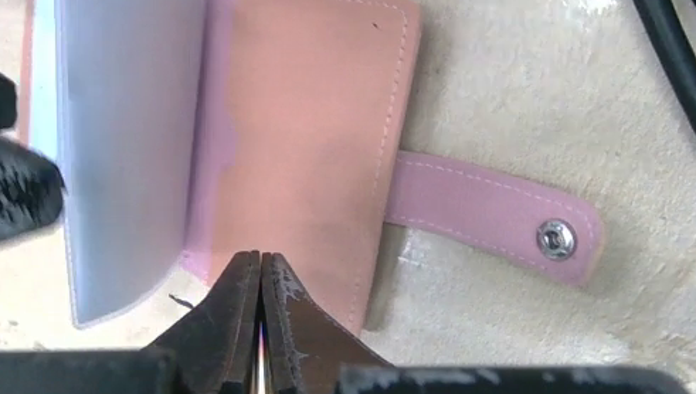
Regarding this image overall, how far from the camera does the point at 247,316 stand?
98mm

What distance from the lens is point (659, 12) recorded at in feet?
0.452

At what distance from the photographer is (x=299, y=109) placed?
7.03 inches

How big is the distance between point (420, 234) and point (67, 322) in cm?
16.7

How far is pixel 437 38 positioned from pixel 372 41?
0.71 inches

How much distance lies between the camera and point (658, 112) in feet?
0.499

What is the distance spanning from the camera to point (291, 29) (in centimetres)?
17.4

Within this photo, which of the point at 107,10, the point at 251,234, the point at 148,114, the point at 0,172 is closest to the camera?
the point at 0,172

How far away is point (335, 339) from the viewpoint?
91 millimetres

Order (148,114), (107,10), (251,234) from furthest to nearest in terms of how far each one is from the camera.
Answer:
1. (251,234)
2. (148,114)
3. (107,10)

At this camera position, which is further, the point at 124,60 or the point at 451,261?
the point at 451,261

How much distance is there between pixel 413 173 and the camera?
178 mm

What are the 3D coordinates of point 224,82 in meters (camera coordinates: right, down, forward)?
(-0.039, -0.036, 0.188)

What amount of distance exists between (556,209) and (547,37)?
43 mm

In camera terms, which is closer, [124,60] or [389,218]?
[124,60]

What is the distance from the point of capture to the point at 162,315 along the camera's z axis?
0.232m

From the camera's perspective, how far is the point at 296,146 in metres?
0.182

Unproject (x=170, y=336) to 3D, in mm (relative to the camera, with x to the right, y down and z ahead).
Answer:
(-26, 20, 89)

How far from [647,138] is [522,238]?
3.9 centimetres

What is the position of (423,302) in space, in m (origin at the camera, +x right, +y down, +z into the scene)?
(0.021, 0.031, 0.187)

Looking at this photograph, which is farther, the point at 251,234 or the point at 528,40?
the point at 251,234

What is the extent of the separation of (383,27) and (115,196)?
8.6 centimetres

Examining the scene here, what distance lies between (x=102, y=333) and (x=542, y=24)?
0.666ft
